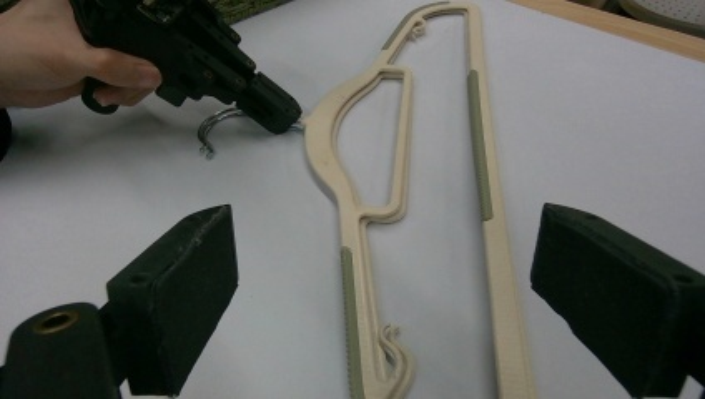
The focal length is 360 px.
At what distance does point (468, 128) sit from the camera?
0.259 meters

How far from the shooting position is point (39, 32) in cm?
20.9

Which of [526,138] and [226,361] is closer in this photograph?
[226,361]

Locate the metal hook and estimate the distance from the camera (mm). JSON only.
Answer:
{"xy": [203, 132], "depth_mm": 268}

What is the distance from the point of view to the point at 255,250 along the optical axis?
0.660ft

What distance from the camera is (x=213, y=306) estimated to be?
3.28 inches

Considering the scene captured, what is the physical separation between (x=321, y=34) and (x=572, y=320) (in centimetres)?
34.2

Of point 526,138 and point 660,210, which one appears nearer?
point 660,210

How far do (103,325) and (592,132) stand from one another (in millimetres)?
292

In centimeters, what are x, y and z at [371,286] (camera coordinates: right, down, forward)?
(1.0, 4.5, 18.4)

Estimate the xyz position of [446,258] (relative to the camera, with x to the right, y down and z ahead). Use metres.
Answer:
(0.051, 0.032, 0.193)

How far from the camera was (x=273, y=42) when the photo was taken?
1.151ft

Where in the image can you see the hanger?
(328,157)

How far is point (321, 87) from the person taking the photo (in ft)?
0.980

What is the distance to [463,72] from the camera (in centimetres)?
30.4

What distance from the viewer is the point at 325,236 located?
0.205 meters

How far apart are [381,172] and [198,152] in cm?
13.0

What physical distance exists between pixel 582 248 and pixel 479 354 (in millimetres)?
101
